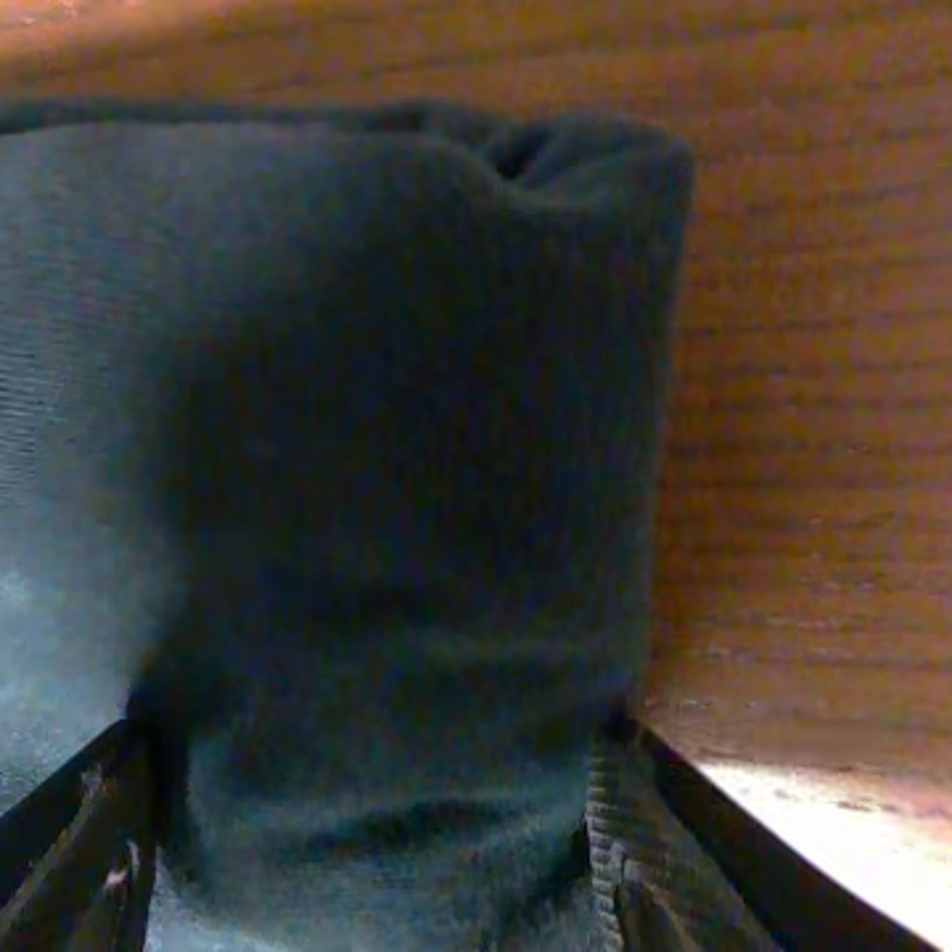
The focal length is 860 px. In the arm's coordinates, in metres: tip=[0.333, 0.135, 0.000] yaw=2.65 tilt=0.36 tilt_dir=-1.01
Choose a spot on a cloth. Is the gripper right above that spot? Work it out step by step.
Cloth: pixel (56, 421)
Going straight down, the gripper lands at: (363, 787)
Offset right in the picture ≈ -0.032 m
Offset up in the picture ≈ 0.040 m
Picture right, in the arm's axes = (cos(yaw), sin(yaw)) = (cos(2.65), sin(2.65)) = (-0.882, 0.472)
Picture up, in the arm's axes = (-sin(yaw), cos(yaw)) = (-0.472, -0.882)
Move = offset right × picture right + offset up × picture up = -0.032 × (-0.882, 0.472) + 0.040 × (-0.472, -0.882) = (0.009, -0.050) m
Target = tip + move = (0.333, 0.135) + (0.009, -0.050) = (0.342, 0.085) m
Distance to move = √(0.009² + (-0.050)²) = 0.051 m
Lined up (within 0.02 m)? 0.051 ≥ 0.02, so no
